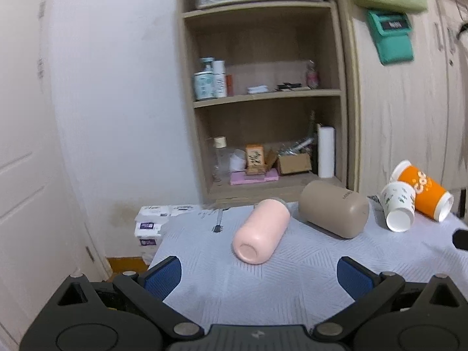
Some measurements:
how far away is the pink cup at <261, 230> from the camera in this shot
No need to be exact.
The pink cup at <261, 230> is at a depth of 34 cm.
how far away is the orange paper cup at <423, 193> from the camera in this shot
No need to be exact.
The orange paper cup at <423, 193> is at a depth of 40 cm.
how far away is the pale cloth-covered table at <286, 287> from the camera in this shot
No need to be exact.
The pale cloth-covered table at <286, 287> is at a depth of 30 cm.
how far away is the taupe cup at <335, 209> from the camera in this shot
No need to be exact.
The taupe cup at <335, 209> is at a depth of 37 cm.
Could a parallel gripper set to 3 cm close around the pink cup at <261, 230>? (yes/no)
no
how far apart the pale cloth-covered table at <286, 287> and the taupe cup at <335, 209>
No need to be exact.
The segment joining the pale cloth-covered table at <286, 287> and the taupe cup at <335, 209> has a length of 15 cm.
